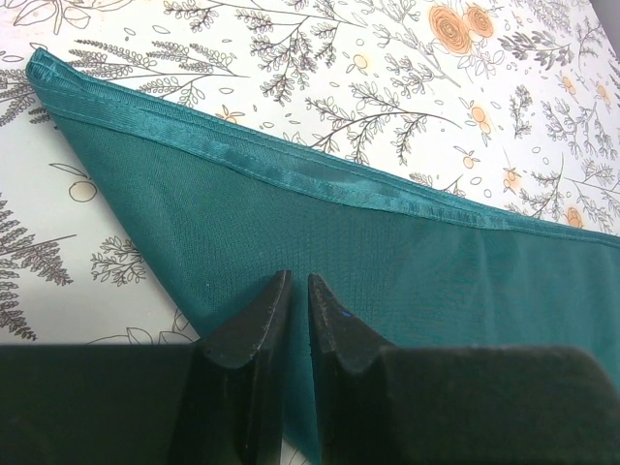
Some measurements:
The point at 355,108 sits 20.2 centimetres from the camera.
Of the point at 377,28 and the point at 572,193, the one in front from the camera's view is the point at 377,28.
The camera's distance to the point at 50,159 comes out to 13.2 centimetres.
